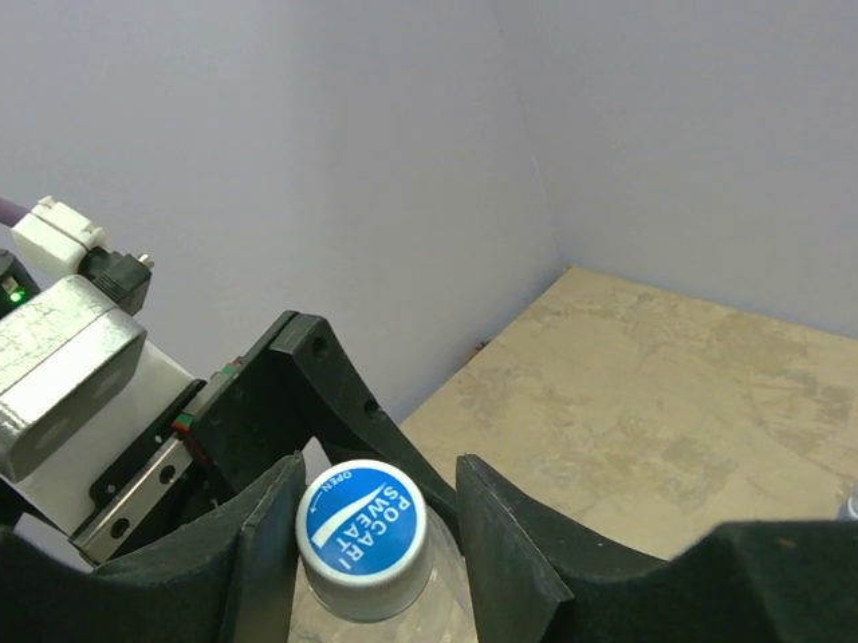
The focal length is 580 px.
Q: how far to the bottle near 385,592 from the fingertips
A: 3.7 centimetres
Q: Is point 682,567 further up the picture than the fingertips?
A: no
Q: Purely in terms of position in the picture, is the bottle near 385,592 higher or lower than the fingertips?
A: lower
